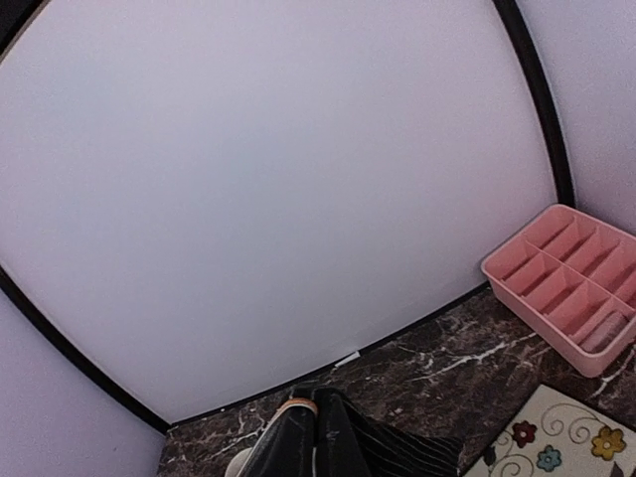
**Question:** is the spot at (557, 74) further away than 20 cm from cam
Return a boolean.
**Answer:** true

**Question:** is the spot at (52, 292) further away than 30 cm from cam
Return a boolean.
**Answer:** true

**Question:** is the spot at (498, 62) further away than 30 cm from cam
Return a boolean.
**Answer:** true

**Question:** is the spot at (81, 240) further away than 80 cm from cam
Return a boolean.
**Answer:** false

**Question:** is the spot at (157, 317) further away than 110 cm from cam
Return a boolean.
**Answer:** false

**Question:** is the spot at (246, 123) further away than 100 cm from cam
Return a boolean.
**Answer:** false

